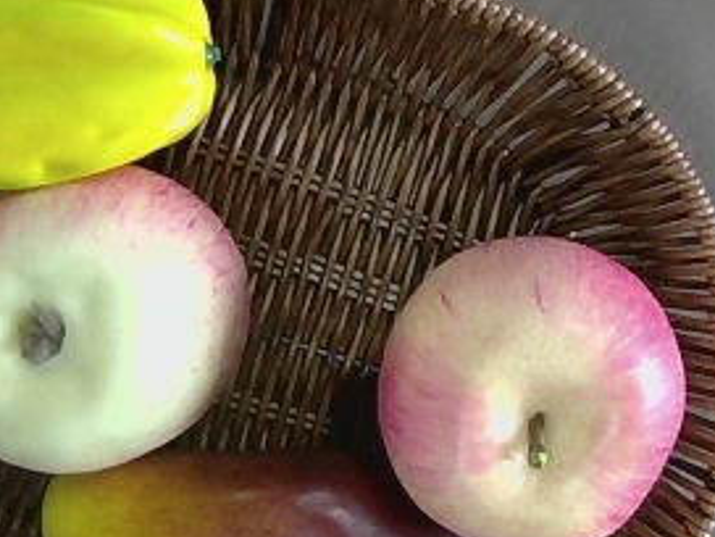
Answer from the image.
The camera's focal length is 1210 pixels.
Input: Find the depth of point [219, 309]. Use centimeters.
Output: 31.8
Input: depth of point [74, 153]
Use centimeters.
Output: 30.6
Input: Please give distance of point [74, 153] from point [195, 351]. Use centimeters.
Output: 5.7
Input: How far away does point [227, 340] sit from the point where this was shot, in centimeters?
Output: 32.1
